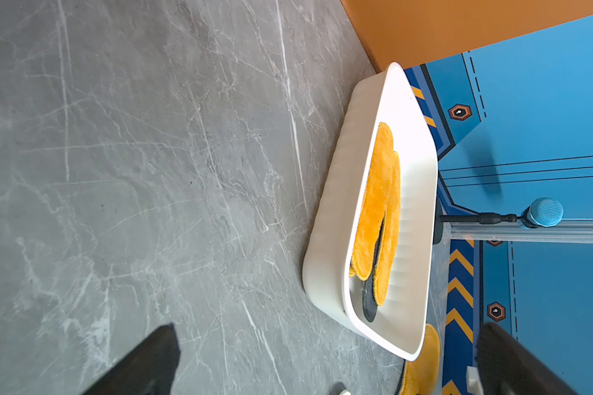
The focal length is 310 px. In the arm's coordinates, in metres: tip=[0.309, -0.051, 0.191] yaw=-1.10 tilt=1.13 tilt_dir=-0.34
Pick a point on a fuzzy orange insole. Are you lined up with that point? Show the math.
Fuzzy orange insole: pixel (378, 184)
Spot straight below the gripper: (89, 288)
Offset right in the image ≈ 0.303 m
Offset up in the image ≈ 0.094 m
Image right, in the arm's axes = (cos(yaw), sin(yaw)) = (cos(-1.10), sin(-1.10)) = (0.454, -0.891)
Image up, in the arm's axes = (-sin(yaw), cos(yaw)) = (0.891, 0.454)
Move = offset right · image right + offset up · image up = 0.303 · (0.454, -0.891) + 0.094 · (0.891, 0.454) = (0.221, -0.227) m
Target = tip + move = (0.309, -0.051) + (0.221, -0.227) = (0.530, -0.278) m
Distance to move = √(0.221² + (-0.227)²) = 0.317 m
Lined up (within 0.02 m)? 0.317 ≥ 0.02, so no
